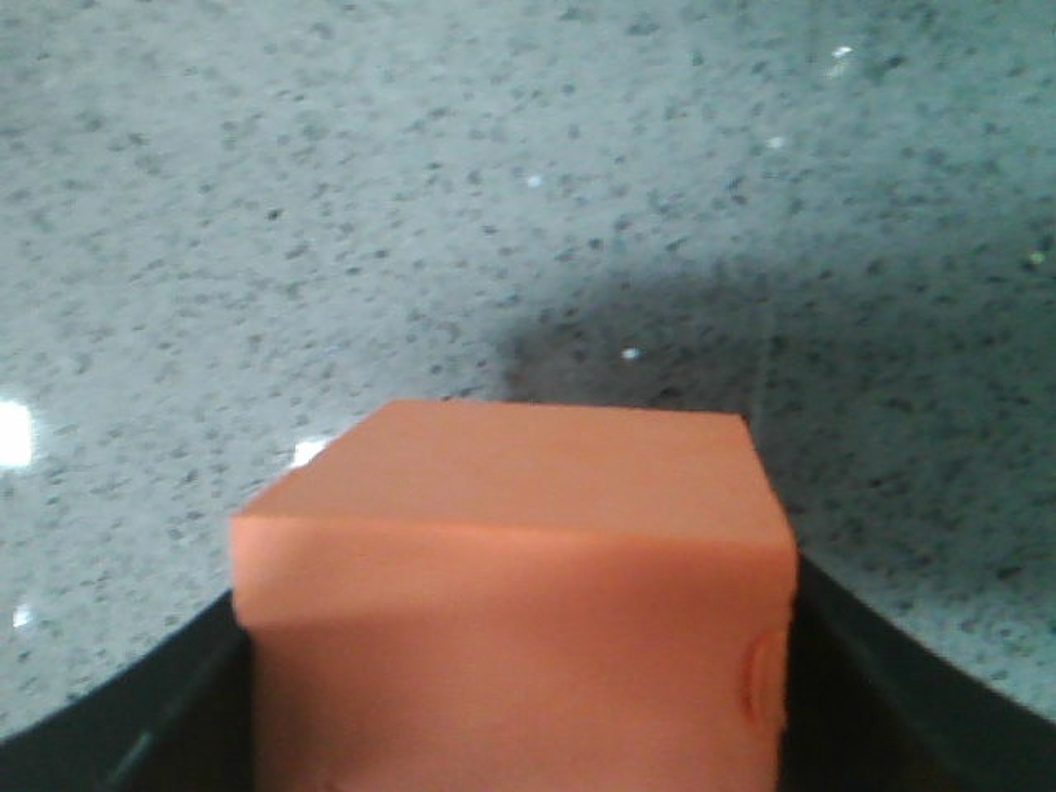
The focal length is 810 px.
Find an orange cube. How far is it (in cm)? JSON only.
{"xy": [497, 598], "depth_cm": 8.6}
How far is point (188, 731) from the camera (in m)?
0.075
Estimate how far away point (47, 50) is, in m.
0.188
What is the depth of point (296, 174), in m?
0.178
